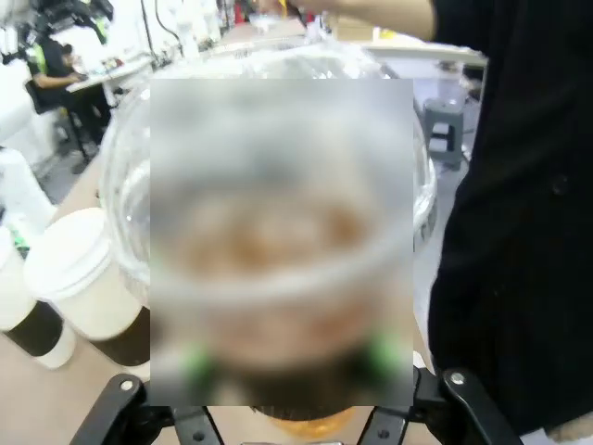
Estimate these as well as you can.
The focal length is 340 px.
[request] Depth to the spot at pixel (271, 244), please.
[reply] 8.1 cm
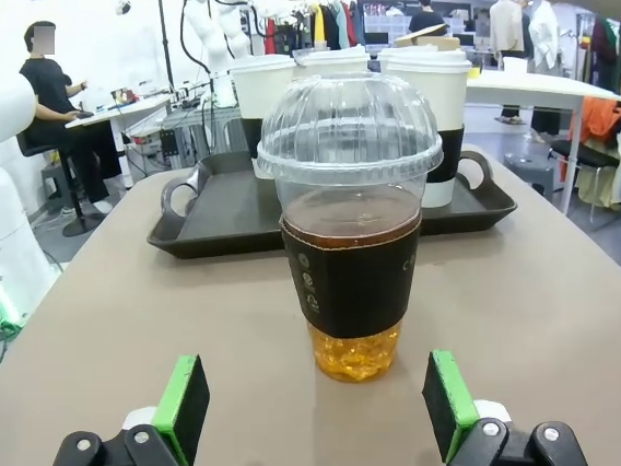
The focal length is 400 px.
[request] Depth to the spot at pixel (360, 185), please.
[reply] 15.8 cm
